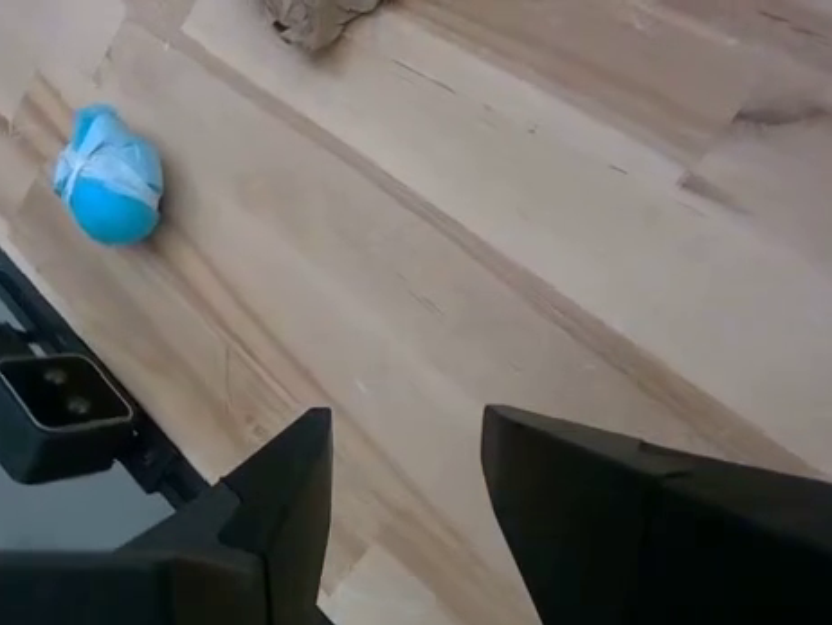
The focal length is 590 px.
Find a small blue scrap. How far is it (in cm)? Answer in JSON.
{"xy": [107, 172], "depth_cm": 23.1}
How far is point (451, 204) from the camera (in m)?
0.20
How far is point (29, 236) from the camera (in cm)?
29.1
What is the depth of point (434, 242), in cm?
20.2
